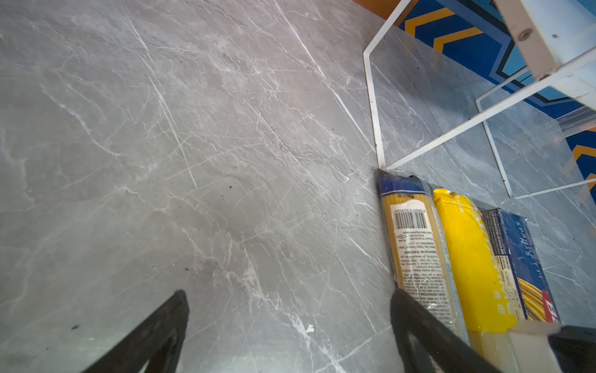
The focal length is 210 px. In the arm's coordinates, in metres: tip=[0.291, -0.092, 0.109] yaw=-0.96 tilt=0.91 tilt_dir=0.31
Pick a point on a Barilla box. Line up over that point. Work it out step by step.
Barilla box: at (524, 280)
Where the gripper would land: (247, 291)
Offset right in the image ≈ 0.327 m
Offset up in the image ≈ 0.003 m
Image right, in the arm's axes = (cos(yaw), sin(yaw)) = (cos(-0.96), sin(-0.96)) = (0.574, -0.819)
Image up, in the arm's axes = (-sin(yaw), cos(yaw)) = (0.819, 0.574)
Move = offset right * image right + offset up * image up = 0.327 * (0.574, -0.819) + 0.003 * (0.819, 0.574) = (0.190, -0.266) m
New position = tip + move = (0.291, -0.092) + (0.190, -0.266) = (0.481, -0.358) m
Length of the move = sqrt(0.190^2 + (-0.266)^2) = 0.327 m
Lined up to begin with (within 0.02 m)? 0.327 >= 0.02, so no
